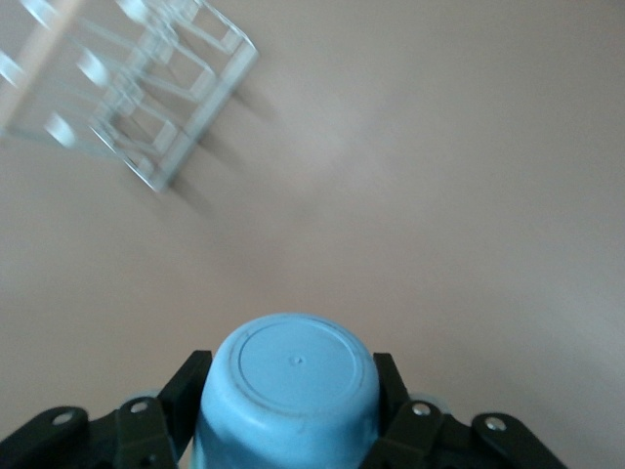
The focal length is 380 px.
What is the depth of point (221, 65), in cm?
47.9
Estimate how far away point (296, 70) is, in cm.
45.1
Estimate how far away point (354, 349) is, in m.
0.152
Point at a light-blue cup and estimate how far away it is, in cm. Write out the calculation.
Pixel: (291, 395)
Edge pixels: (203, 391), (378, 391)
Span in the image = 378 - 203 = 175 px
Physical span ~ 6.2 cm
Depth = focal length * physical span / span in the image = 380 * 6.2 / 175 = 13.5 cm
